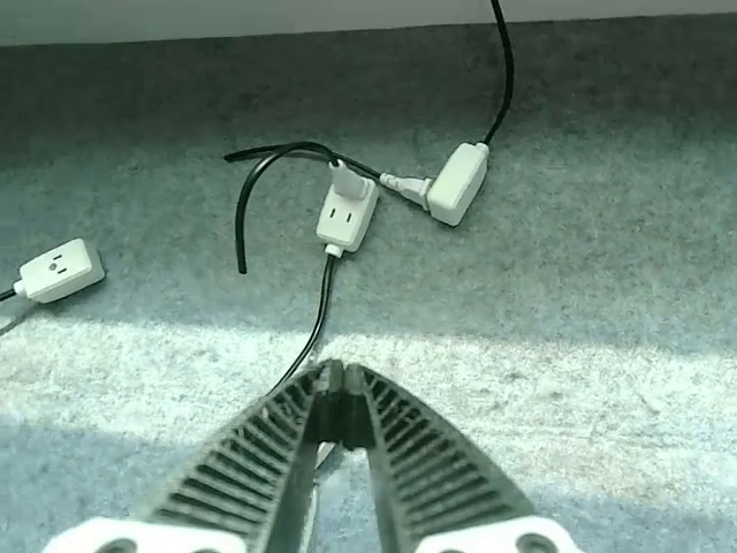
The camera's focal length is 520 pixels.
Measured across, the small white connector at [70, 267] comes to 3 cm.
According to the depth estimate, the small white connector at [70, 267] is 36 cm from the camera.
